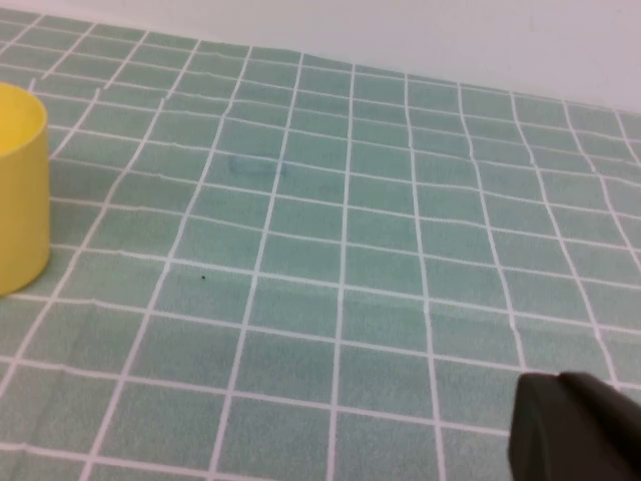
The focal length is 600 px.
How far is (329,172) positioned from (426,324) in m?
0.148

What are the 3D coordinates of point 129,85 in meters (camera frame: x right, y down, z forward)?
(-0.146, -0.130, 0.485)

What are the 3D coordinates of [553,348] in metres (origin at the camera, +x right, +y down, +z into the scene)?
(0.130, 0.054, 0.329)

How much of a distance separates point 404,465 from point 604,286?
0.193m

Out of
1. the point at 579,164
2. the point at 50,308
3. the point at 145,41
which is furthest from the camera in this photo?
the point at 145,41

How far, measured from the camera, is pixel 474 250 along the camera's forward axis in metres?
0.386

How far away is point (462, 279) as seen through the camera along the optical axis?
1.189 feet

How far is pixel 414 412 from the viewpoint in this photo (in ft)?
0.934

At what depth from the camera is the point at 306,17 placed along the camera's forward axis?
549 mm

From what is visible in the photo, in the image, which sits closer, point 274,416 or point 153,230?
point 274,416

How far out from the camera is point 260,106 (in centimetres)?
49.0

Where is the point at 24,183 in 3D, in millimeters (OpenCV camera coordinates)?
(-127, -28, 269)

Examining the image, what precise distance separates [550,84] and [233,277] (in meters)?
0.387

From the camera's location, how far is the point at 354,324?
0.321m

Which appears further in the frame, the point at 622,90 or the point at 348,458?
the point at 622,90

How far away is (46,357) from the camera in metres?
0.279

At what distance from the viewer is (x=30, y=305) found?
0.986 feet

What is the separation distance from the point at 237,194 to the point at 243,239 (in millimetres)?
46

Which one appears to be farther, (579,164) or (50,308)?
(579,164)

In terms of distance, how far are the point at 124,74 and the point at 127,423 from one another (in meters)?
0.330

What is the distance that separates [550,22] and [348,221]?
29.1 cm

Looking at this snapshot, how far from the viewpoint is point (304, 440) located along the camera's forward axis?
0.870ft

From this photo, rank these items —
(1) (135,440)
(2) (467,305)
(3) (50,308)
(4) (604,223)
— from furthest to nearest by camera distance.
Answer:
(4) (604,223), (2) (467,305), (3) (50,308), (1) (135,440)
